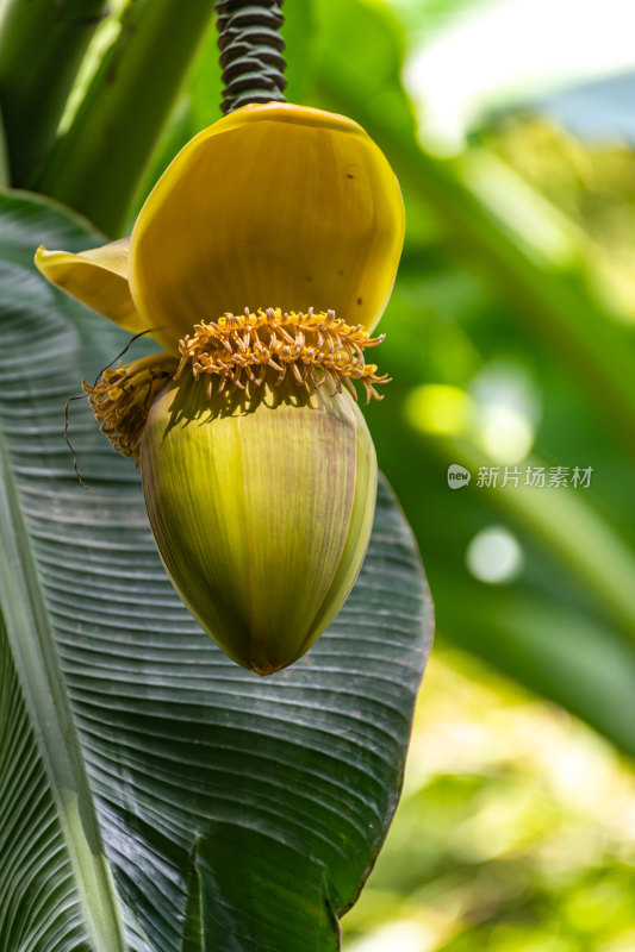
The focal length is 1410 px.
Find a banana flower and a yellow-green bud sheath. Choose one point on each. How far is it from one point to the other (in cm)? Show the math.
Banana flower: at (250, 364), depth ≈ 68.6 cm
Yellow-green bud sheath: at (260, 511), depth ≈ 65.9 cm
Offset in the image plane ≈ 7.1 cm
Depth offset = 68.6 - 65.9 = 2.7 cm
Total distance = √(offset in the image plane² + depth offset²) = √(7.1² + 2.7²) = 7.6 cm
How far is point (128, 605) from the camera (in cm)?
86.5
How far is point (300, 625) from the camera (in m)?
0.679
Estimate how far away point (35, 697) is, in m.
0.821
